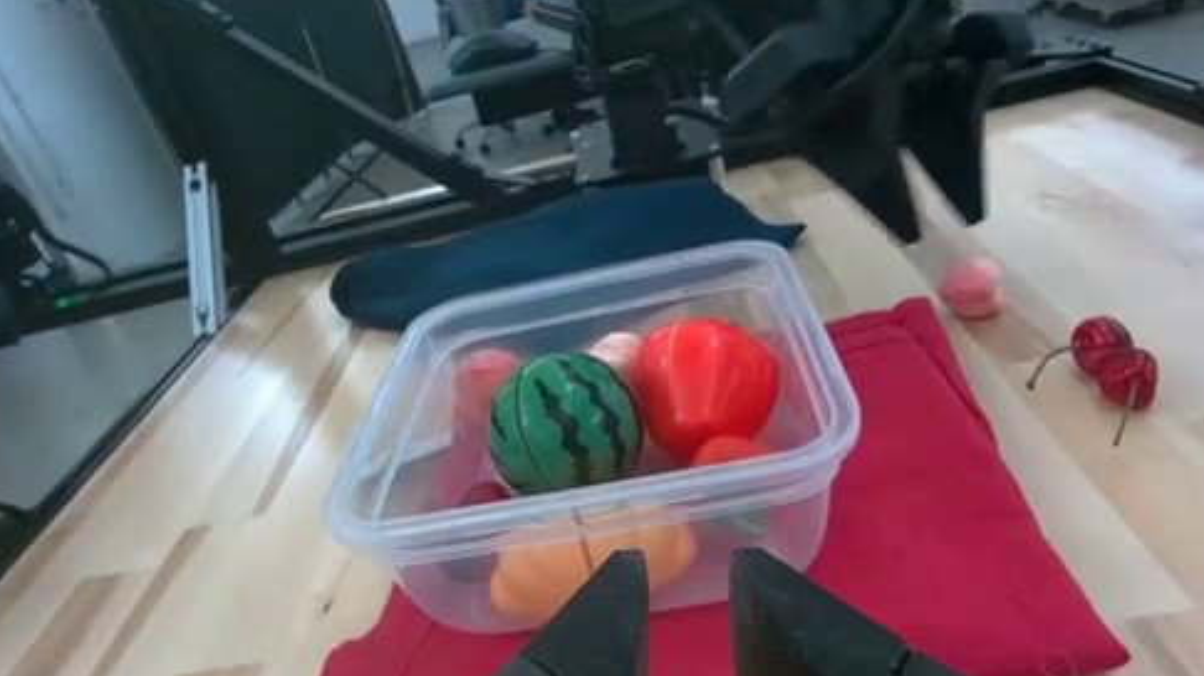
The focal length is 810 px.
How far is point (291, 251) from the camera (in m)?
0.708
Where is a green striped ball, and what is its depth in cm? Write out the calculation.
Pixel: (568, 417)
Edge pixels: (491, 432), (637, 408)
Apparent span = √((637 - 491)² + (432 - 408)²) = 148 px
Real span ≈ 5.7 cm
Distance from the camera = focal length × real span / apparent span = 810 × 5.7 / 148 = 31.2 cm
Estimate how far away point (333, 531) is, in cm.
24.8
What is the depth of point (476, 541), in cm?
24.0
